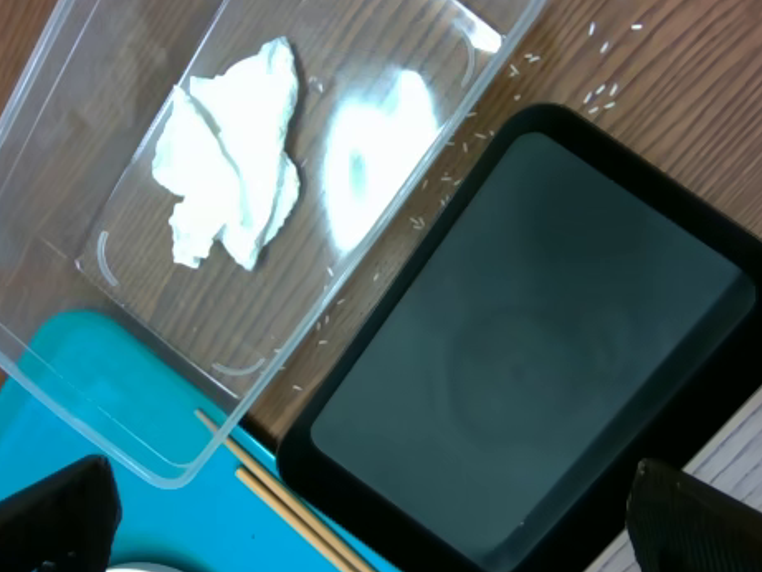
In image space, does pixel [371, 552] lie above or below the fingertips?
In the image, pixel [371, 552] is below the fingertips.
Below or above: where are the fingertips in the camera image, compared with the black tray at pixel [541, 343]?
In the camera image, the fingertips are below the black tray at pixel [541, 343].
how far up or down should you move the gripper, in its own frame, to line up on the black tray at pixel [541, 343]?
It's 3.7 in down.
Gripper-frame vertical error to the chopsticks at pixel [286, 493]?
You'd move 8.5 in down.
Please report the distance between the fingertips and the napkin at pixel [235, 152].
My estimate: 10.7 in.
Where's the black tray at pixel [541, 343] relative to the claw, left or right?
Right, as far as I can tell.
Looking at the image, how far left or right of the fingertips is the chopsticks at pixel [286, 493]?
Probably 2.4 in to the left.
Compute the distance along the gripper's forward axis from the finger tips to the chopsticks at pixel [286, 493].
Looks like 8.3 in.
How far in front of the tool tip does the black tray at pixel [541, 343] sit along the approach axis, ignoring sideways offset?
Approximately 8.4 in.
